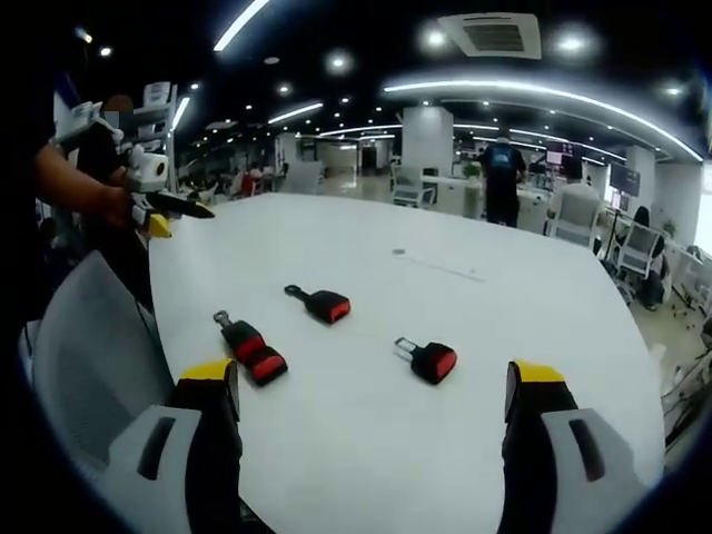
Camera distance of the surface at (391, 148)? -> It's about 209.6 inches away.
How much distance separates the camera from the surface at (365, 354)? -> Close to 12.3 inches.
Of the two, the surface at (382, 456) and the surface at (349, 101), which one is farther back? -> Looks like the surface at (349, 101).
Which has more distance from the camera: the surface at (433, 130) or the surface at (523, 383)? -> The surface at (433, 130) is further.
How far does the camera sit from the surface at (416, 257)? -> Estimated at 24.4 inches.
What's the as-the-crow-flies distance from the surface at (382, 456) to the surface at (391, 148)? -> Just about 236.4 inches.
